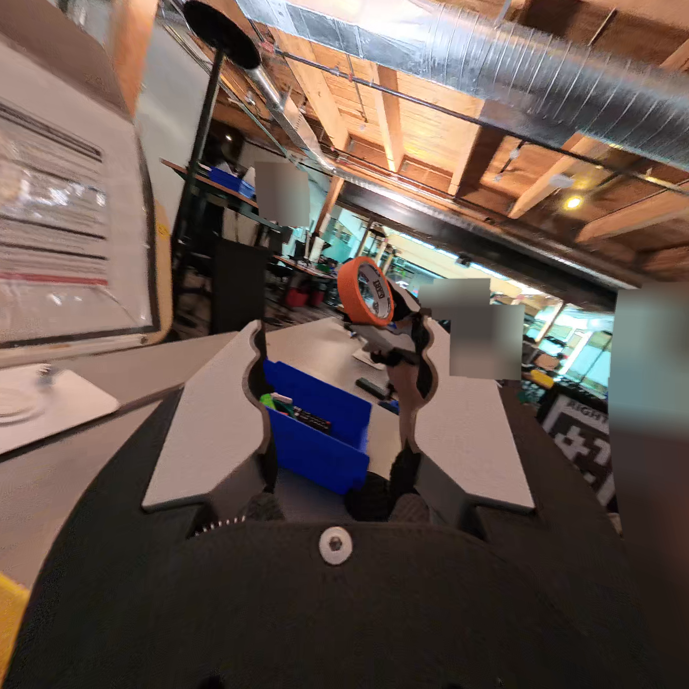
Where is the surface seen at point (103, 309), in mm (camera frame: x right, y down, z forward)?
(-327, -47, 392)

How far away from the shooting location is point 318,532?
0.052 m

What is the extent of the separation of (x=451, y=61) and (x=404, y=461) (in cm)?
268.5

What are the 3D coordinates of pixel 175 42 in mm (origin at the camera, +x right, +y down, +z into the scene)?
(-2400, -4287, 4109)

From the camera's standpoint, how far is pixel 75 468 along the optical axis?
36.6 cm

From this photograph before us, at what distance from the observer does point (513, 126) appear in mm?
2319

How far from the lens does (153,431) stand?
0.076 m

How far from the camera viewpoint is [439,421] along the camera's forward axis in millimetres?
78

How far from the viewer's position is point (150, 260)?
0.456 m

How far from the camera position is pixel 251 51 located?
1596 mm

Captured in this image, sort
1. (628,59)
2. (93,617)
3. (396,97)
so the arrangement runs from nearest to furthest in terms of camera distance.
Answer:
(93,617)
(628,59)
(396,97)

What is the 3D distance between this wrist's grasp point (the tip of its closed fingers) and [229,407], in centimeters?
8.4

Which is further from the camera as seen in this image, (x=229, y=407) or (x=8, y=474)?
(x=8, y=474)

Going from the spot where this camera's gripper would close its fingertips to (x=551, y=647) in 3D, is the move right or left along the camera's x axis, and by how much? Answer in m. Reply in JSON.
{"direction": "right", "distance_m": 0.029}

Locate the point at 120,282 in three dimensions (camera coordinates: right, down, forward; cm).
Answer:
(-31.9, -8.8, 41.2)

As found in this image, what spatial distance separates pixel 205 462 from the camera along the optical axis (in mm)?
68

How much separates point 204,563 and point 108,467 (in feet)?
0.124

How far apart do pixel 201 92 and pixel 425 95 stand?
3636 mm

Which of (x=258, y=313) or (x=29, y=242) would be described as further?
(x=258, y=313)

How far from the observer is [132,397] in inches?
20.39

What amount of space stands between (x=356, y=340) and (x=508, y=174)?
4.857 metres

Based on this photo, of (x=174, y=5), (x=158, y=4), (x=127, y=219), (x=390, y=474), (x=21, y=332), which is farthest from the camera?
(x=158, y=4)

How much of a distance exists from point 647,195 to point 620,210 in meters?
0.556

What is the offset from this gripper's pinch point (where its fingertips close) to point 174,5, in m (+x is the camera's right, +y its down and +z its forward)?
(-1.478, -2.942, 2.368)

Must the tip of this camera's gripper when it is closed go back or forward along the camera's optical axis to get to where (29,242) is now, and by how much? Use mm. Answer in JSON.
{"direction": "forward", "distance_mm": 160}

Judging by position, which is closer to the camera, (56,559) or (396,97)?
(56,559)

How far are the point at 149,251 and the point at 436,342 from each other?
0.504 m
